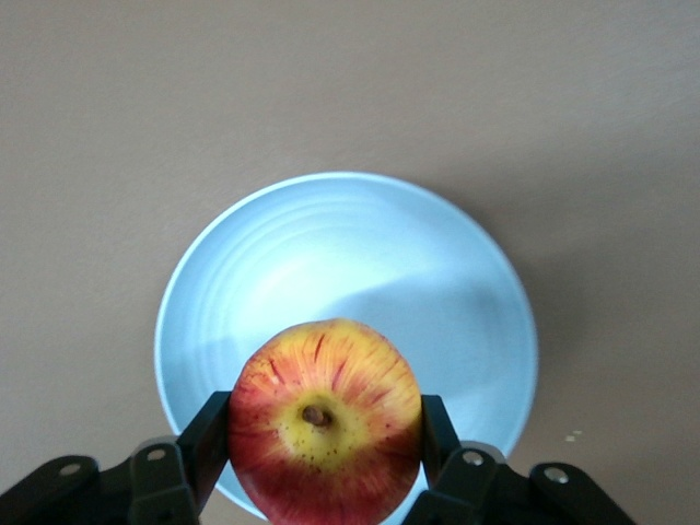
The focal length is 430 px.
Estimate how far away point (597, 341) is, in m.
0.240
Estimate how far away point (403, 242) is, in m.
0.230
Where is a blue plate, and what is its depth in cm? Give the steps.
Location: (368, 248)
Opposite edges: (164, 296), (531, 320)
Apparent span = √((531 - 164)² + (320 - 296)²) = 368 px
Real span ≈ 18.9 cm
Distance = focal length · real span / apparent span = 430 · 18.9 / 368 = 22.1 cm
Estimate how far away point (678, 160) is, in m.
0.225
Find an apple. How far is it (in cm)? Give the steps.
Location: (324, 409)
Opposite edges: (229, 421), (420, 421)
Apparent span = 420 - 229 = 191 px
Real span ≈ 6.4 cm
Distance = focal length · real span / apparent span = 430 · 6.4 / 191 = 14.4 cm
